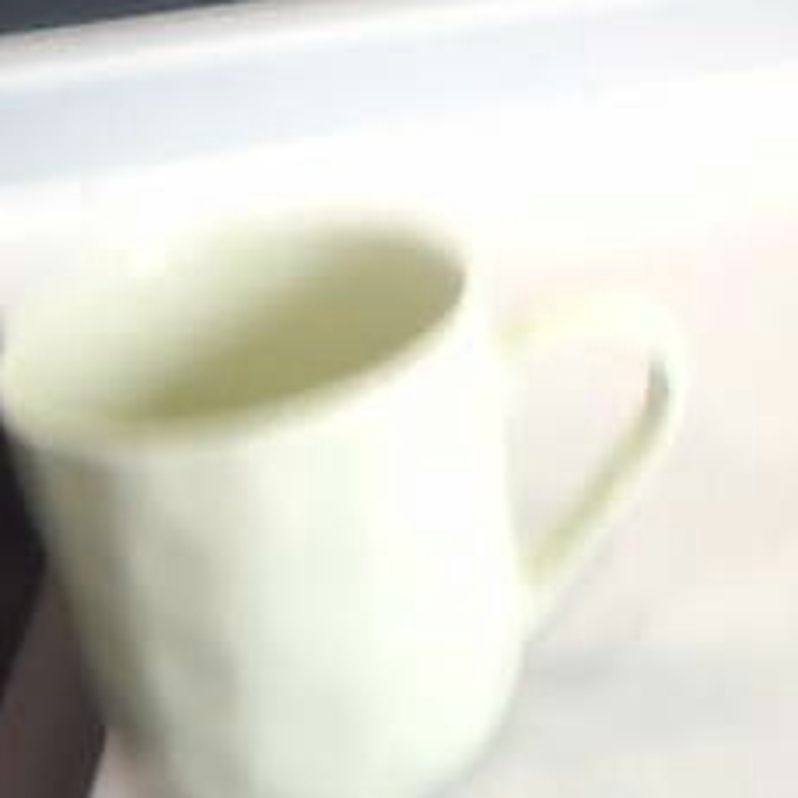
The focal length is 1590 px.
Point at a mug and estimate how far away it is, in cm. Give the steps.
Location: (201, 372)
Edges: (71, 601), (681, 384)
Apparent size = √((681 − 71)² + (601 − 384)²) = 647 px
Real size ≈ 12.1 cm
Depth = focal length × real size / apparent size = 1590 × 12.1 / 647 = 29.7 cm
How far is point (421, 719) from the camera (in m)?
0.295
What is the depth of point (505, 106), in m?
0.609
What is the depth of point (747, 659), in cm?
33.1
